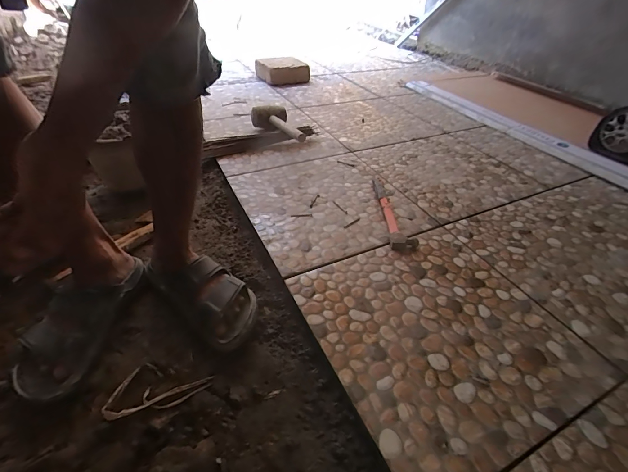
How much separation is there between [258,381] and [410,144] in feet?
2.863

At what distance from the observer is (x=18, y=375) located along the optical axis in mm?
486

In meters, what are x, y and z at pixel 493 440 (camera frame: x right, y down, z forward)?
(0.235, 0.268, 0.436)

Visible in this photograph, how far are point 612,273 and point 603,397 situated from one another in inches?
12.51

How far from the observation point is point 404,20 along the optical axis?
2363mm

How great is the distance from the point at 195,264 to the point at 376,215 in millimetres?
420

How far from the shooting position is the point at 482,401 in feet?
1.557

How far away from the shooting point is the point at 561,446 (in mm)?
436

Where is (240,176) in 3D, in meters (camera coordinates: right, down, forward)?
(-0.196, -0.159, 0.893)

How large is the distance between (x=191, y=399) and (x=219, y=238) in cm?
35.1

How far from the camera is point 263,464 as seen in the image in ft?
1.457

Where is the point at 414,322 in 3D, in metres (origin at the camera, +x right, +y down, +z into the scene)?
(0.174, 0.148, 0.573)

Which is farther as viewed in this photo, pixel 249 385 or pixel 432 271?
pixel 432 271

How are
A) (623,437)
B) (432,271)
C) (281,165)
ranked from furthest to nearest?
(281,165) > (432,271) > (623,437)

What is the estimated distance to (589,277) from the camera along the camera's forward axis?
2.191ft

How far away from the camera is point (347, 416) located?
1.561 feet

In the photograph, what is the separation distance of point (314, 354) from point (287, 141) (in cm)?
71.2

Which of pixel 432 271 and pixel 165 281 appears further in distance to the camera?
pixel 432 271

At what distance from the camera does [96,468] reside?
1.426 feet

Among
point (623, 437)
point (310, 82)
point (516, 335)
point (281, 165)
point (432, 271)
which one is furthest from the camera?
point (310, 82)

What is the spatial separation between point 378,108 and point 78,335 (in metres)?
1.196

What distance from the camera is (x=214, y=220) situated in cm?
80.1

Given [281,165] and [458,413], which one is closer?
[458,413]
